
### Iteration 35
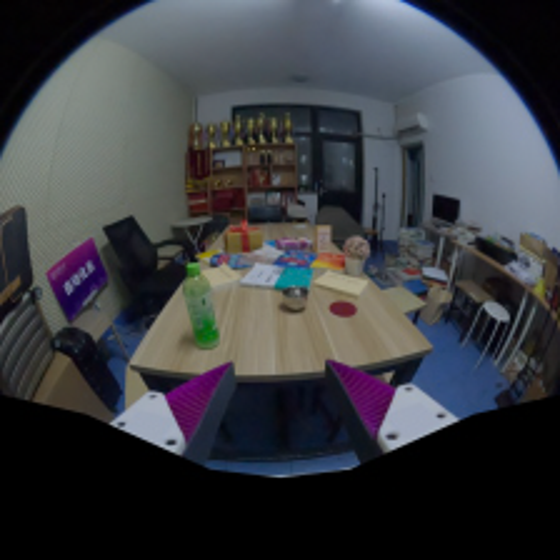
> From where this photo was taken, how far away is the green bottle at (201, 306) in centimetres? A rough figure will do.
46

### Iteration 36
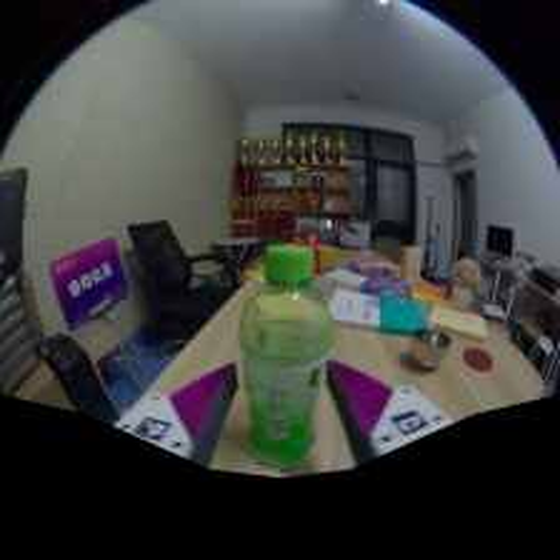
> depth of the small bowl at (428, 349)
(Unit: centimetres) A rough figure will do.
28
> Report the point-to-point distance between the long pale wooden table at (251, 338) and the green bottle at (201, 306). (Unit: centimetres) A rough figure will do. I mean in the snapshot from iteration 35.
17
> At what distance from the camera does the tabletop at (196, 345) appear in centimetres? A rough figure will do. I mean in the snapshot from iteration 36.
37
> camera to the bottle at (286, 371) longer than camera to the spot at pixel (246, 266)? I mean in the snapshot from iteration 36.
no
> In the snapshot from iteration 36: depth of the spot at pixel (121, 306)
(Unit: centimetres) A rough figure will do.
129
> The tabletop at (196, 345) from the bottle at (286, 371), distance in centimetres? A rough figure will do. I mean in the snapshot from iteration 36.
31
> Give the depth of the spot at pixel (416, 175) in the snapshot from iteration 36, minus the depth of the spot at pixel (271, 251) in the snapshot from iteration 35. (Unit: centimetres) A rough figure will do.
177
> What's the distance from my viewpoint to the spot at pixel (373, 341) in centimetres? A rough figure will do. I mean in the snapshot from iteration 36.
41
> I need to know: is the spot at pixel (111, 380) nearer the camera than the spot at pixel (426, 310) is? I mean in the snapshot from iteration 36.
no
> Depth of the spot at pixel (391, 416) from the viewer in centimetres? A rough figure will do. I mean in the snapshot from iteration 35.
7
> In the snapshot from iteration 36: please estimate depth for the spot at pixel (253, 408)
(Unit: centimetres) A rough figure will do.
14
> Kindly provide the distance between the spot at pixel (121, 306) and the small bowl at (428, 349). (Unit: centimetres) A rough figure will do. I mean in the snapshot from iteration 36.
176
